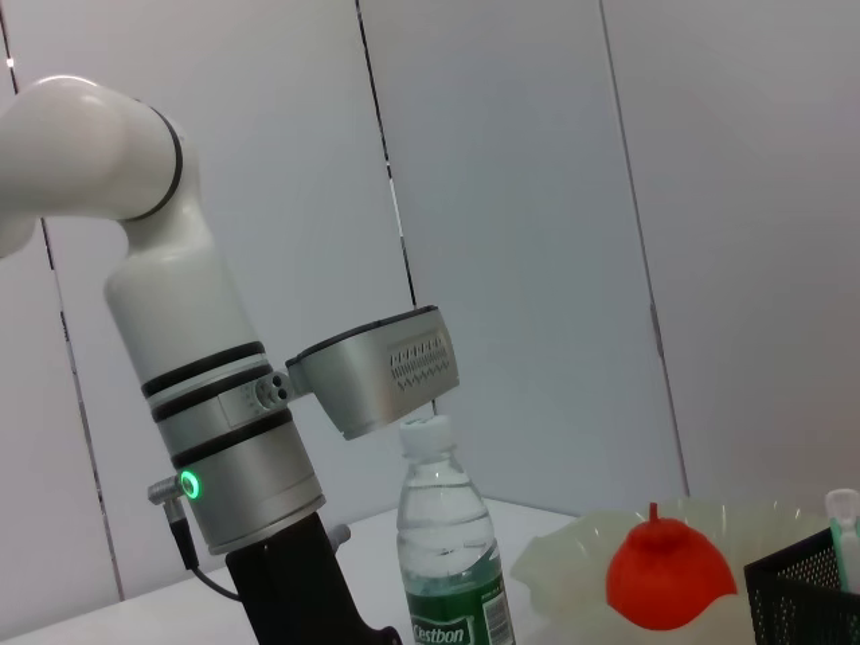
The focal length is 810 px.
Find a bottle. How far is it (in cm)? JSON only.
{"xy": [446, 540], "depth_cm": 47.3}
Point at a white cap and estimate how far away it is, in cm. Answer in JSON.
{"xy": [425, 437], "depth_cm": 47.8}
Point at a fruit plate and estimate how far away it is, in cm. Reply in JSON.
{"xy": [562, 565], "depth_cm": 59.8}
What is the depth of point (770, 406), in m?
0.625
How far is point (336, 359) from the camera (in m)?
0.400
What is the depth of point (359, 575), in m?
0.797
